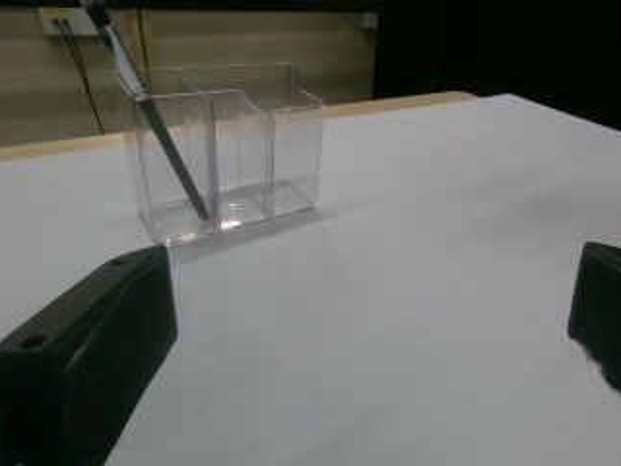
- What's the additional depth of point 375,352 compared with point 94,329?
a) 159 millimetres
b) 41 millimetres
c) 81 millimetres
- a)
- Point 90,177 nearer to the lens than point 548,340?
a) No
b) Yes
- a)
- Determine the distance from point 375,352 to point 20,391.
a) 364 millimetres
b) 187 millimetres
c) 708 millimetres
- b)
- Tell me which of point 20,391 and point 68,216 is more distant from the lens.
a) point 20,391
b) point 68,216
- b)
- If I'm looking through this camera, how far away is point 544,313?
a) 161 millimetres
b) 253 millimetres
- b)
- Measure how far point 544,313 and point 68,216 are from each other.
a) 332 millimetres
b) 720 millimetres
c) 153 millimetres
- a)
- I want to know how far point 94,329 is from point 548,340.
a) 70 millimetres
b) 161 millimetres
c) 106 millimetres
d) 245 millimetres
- d)
